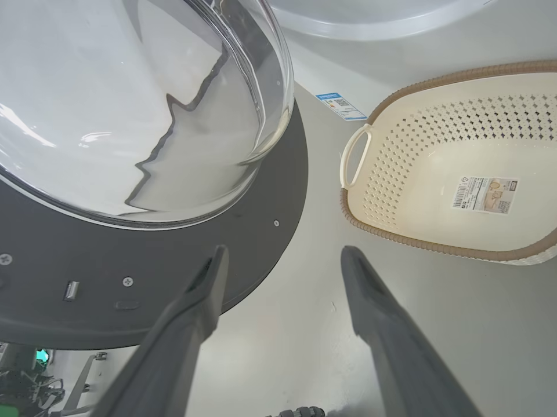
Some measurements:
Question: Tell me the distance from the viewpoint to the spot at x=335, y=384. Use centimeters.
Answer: about 48 cm

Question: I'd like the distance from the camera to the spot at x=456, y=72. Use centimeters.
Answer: about 38 cm

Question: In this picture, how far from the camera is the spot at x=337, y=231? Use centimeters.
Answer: about 63 cm

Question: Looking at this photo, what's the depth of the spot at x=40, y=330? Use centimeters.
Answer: about 17 cm

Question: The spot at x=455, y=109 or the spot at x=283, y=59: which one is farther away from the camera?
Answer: the spot at x=455, y=109

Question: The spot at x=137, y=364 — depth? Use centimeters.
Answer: about 6 cm

